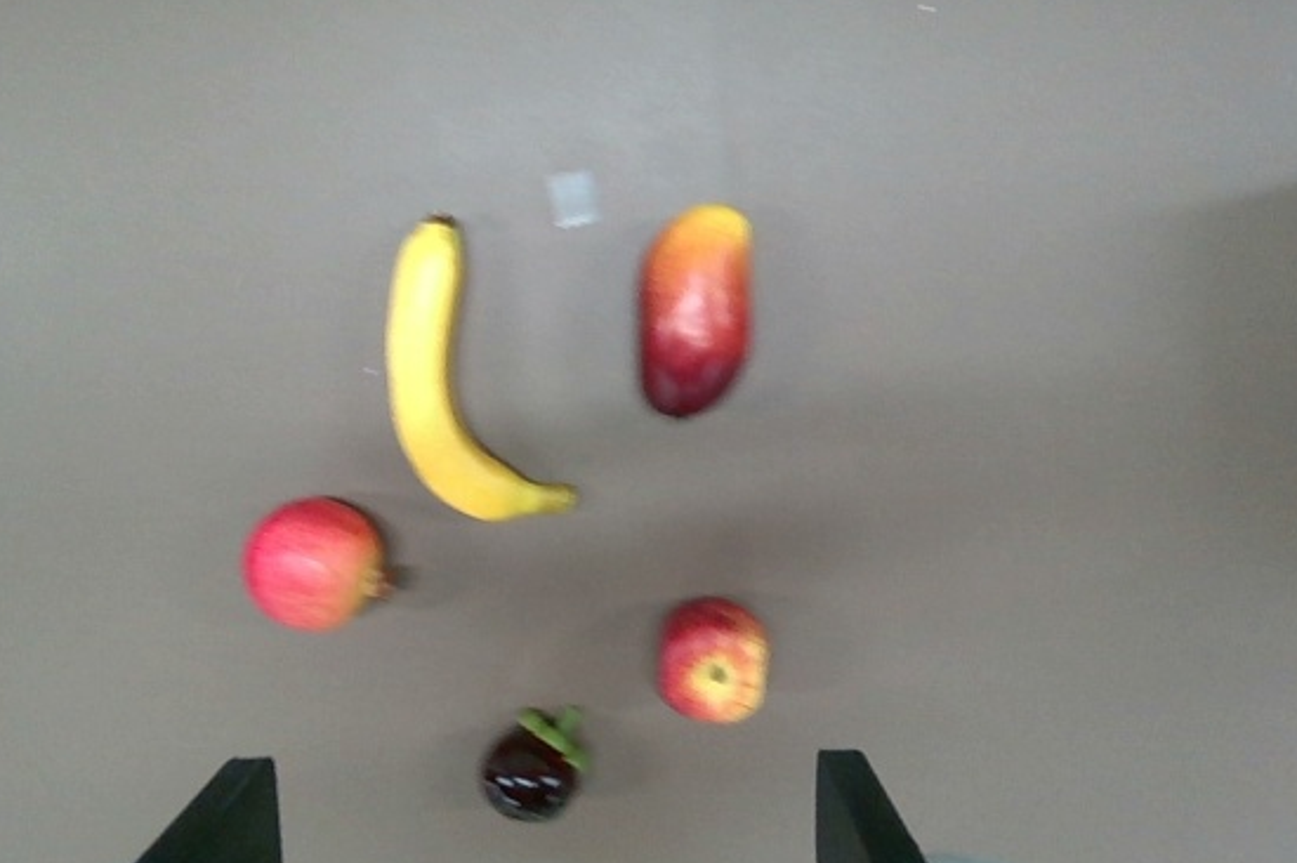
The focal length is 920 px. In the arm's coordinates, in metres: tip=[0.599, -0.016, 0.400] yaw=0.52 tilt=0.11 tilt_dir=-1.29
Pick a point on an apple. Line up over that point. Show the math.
Apple: pixel (710, 673)
Going straight down, the gripper lands at: (611, 400)
Gap right in the picture ~ 0.056 m
Gap up in the picture ~ -0.151 m
Picture right, in the arm's axes = (cos(yaw), sin(yaw)) = (cos(0.52), sin(0.52)) = (0.868, 0.497)
Picture up, in the arm's axes = (-sin(yaw), cos(yaw)) = (-0.497, 0.868)
Move = gap right * picture right + gap up * picture up = 0.056 * (0.868, 0.497) + (-0.151) * (-0.497, 0.868) = (0.124, -0.103) m
New position = tip + move = (0.599, -0.016) + (0.124, -0.103) = (0.723, -0.119) m
Length of the move = sqrt(0.124**2 + (-0.103)**2) = 0.161 m
Lined up before moving (within 0.02 m)? 0.161 >= 0.02, so no
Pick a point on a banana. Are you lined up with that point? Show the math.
Banana: pixel (453, 465)
Going straight down, the gripper lands at: (611, 400)
Gap right in the picture ~ -0.094 m
Gap up in the picture ~ -0.033 m
Picture right, in the arm's axes = (cos(yaw), sin(yaw)) = (cos(0.52), sin(0.52)) = (0.868, 0.497)
Picture up, in the arm's axes = (-sin(yaw), cos(yaw)) = (-0.497, 0.868)
Move = gap right * picture right + gap up * picture up = -0.094 * (0.868, 0.497) + (-0.033) * (-0.497, 0.868) = (-0.065, -0.075) m
New position = tip + move = (0.599, -0.016) + (-0.065, -0.075) = (0.534, -0.091) m
Length of the move = sqrt((-0.065)**2 + (-0.075)**2) = 0.099 m
Lined up (within 0.02 m)? 0.099 >= 0.02, so no
